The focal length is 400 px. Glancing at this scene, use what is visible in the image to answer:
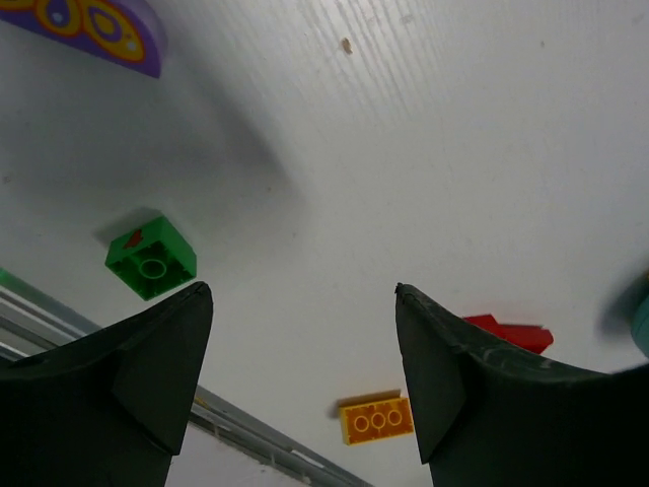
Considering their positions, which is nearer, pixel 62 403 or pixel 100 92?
pixel 62 403

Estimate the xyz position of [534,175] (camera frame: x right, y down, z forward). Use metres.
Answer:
(0.138, -0.046, 0.250)

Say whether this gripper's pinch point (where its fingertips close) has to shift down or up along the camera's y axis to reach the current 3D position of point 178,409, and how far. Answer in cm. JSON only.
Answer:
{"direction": "down", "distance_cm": 3.1}

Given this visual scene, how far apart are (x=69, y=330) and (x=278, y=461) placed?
0.275 meters

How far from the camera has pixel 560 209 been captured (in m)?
0.274

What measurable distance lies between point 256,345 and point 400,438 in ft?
0.828

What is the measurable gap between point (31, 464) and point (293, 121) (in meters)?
0.166

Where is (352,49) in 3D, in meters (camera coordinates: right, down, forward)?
(0.016, -0.089, 0.178)

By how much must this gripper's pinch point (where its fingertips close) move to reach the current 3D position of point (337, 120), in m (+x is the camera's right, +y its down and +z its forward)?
(0.015, -0.080, 0.048)

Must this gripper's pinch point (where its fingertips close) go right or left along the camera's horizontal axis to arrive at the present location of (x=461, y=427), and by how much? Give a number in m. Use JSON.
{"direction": "right", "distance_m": 0.035}

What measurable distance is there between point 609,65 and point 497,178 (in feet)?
0.261

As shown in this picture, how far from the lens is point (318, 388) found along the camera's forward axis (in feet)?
1.128

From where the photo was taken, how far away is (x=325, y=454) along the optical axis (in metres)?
0.428

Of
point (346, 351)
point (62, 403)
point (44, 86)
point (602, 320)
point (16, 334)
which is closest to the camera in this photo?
point (62, 403)

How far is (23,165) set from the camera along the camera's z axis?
0.582 ft

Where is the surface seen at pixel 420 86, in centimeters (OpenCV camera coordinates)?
(5.1, -8.0, 19.7)

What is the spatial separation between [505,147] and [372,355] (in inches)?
7.49

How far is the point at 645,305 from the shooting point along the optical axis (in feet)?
1.145

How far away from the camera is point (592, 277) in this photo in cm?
33.5

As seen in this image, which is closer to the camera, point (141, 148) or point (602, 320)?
point (141, 148)

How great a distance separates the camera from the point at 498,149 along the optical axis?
0.757ft

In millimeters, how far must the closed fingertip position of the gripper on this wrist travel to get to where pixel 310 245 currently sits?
96

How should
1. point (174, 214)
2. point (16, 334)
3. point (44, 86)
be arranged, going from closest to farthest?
point (44, 86)
point (174, 214)
point (16, 334)

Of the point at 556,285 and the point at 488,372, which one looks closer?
the point at 488,372

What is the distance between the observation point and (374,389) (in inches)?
14.40

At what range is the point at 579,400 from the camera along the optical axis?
4.6 cm

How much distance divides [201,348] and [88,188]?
4.30 inches
